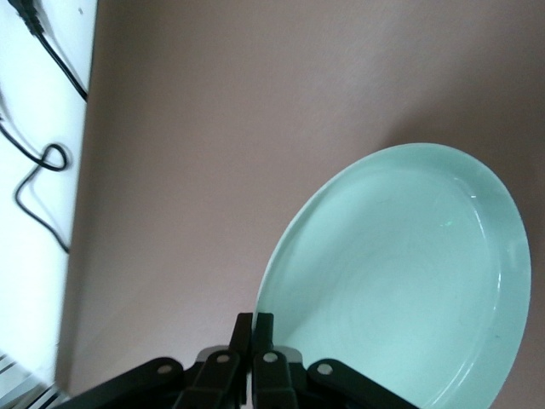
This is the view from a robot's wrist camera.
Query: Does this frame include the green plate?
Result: Yes
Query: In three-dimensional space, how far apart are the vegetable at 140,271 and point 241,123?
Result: I'd need a view that shows the vegetable, and this one doesn't.
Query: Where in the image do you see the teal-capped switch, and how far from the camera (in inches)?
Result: I can't answer that: there isn't a teal-capped switch in the photo.
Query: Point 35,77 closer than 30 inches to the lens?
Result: Yes
